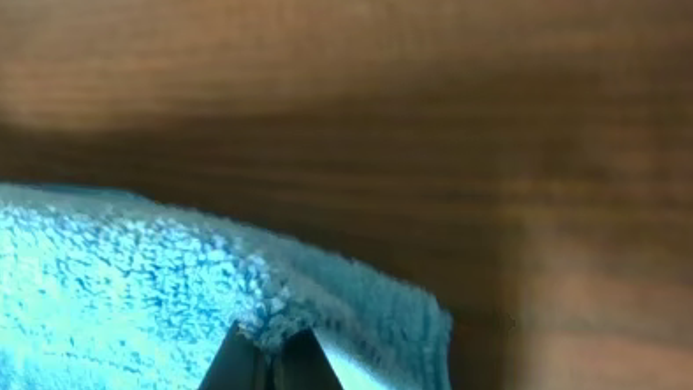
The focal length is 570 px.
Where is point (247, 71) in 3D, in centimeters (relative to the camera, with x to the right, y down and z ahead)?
(-3.3, -4.2, 18.7)

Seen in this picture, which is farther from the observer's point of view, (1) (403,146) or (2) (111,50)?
(2) (111,50)

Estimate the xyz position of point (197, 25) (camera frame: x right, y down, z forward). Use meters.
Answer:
(-0.053, -0.061, 0.195)

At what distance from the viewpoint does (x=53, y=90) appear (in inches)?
8.70

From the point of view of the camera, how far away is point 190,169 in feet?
0.636

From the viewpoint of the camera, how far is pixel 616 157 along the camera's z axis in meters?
0.149

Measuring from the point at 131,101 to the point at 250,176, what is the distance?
2.41 inches

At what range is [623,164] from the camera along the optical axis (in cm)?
14.8

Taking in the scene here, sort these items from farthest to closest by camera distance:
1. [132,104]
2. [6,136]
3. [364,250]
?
[6,136], [132,104], [364,250]

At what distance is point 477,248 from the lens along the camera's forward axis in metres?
0.160

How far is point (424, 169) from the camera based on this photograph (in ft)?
0.542

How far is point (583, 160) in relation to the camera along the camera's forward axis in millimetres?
151

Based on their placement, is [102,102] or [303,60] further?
[102,102]

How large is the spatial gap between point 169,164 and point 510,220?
0.114m

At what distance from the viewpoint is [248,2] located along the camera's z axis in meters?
0.188

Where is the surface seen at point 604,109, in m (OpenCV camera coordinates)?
(0.063, -0.021, 0.150)

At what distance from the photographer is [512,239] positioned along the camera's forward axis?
15.7 centimetres

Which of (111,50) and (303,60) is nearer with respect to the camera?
(303,60)

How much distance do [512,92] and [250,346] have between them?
107 mm

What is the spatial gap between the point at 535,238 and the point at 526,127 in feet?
0.094

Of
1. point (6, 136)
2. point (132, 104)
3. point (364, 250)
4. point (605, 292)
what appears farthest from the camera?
point (6, 136)

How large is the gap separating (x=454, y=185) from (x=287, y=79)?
0.062 m

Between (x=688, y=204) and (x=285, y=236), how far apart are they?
104 millimetres
